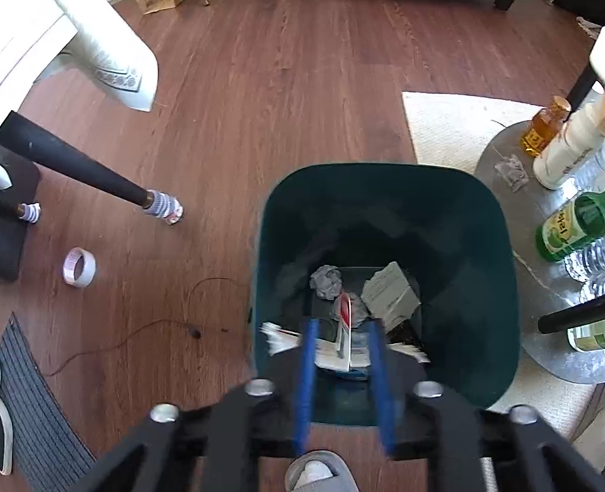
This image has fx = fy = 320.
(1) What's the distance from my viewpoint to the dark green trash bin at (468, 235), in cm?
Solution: 30.9 cm
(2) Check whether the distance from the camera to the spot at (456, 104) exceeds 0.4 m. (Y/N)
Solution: Y
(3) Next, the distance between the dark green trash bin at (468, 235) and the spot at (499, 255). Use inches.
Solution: 2.4 in
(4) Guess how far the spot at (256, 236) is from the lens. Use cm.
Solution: 57.6 cm
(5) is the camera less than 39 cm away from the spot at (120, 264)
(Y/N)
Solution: N
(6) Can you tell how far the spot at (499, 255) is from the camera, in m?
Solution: 0.251 m
